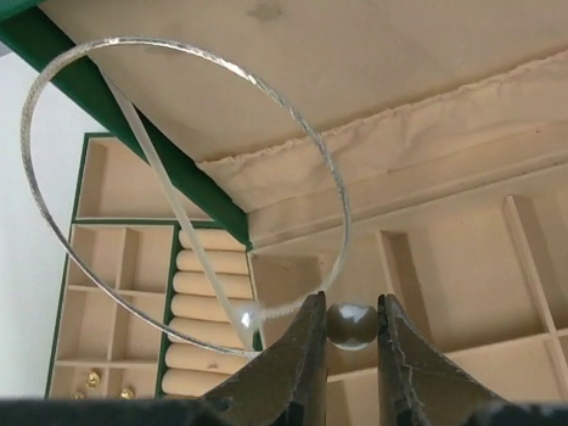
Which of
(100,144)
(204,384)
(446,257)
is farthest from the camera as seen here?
(100,144)

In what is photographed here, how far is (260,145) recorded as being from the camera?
261mm

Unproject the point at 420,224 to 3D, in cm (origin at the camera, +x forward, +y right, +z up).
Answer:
(31.4, 8.3, -0.7)

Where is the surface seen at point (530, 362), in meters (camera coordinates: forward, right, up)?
(0.287, 0.144, -0.087)

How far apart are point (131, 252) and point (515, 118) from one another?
273 mm

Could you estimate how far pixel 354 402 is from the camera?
320 mm

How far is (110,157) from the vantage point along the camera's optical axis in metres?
0.417

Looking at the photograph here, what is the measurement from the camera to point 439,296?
31.3cm

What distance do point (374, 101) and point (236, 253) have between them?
15.4 cm

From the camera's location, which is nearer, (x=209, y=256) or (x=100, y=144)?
(x=209, y=256)

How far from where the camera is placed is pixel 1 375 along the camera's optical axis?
425 mm

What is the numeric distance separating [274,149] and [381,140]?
52mm

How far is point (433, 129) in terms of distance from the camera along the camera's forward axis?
252mm

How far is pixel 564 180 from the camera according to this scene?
11.03 inches

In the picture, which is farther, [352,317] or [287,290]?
[287,290]

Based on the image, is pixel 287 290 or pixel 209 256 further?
pixel 209 256

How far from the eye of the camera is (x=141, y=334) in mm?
381

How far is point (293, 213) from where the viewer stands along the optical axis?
0.979 feet

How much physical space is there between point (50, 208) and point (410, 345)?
0.403m

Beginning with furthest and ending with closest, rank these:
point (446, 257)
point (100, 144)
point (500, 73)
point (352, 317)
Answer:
point (100, 144) → point (446, 257) → point (500, 73) → point (352, 317)

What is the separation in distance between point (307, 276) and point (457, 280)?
3.74 inches

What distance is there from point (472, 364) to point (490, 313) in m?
0.033

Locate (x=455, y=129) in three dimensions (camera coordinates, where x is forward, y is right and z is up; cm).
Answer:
(25.3, 8.5, 4.1)
